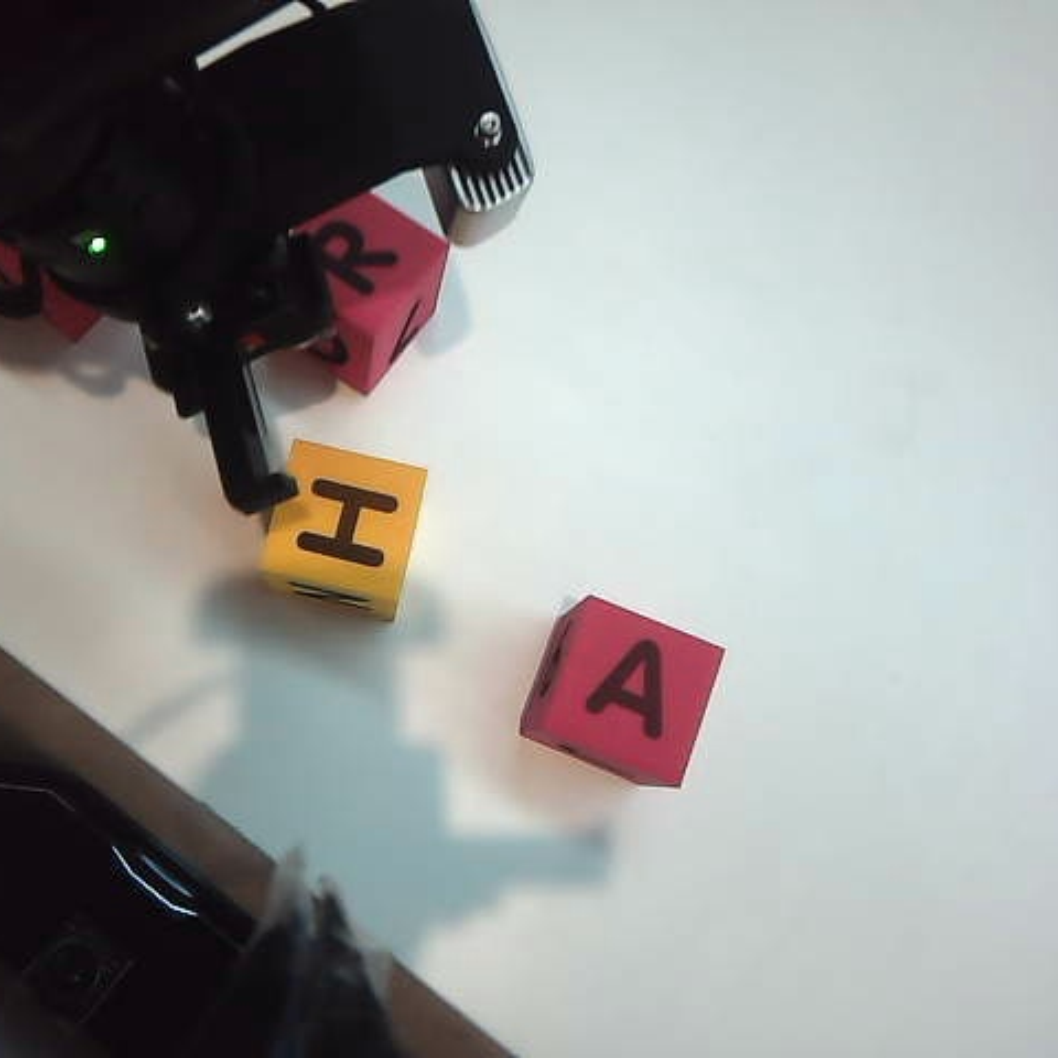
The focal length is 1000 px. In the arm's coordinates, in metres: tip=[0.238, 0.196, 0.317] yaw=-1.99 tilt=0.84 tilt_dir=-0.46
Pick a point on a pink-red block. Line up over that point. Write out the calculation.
Pink-red block: pixel (384, 265)
Going straight down, the gripper lands at: (350, 842)
Offset right in the picture ≈ 0.006 m
Offset up in the picture ≈ 0.207 m
Picture right, in the arm's axes = (cos(yaw), sin(yaw)) = (cos(-1.99), sin(-1.99)) = (-0.407, -0.913)
Picture up, in the arm's axes = (-sin(yaw), cos(yaw)) = (0.913, -0.407)
Move = offset right × picture right + offset up × picture up = 0.006 × (-0.407, -0.913) + 0.207 × (0.913, -0.407) = (0.187, -0.090) m
New position = tip + move = (0.238, 0.196) + (0.187, -0.090) = (0.425, 0.106) m
Length of the move = √(0.187² + (-0.090)²) = 0.208 m
Already lined up (within 0.02 m)? 0.208 ≥ 0.02, so no
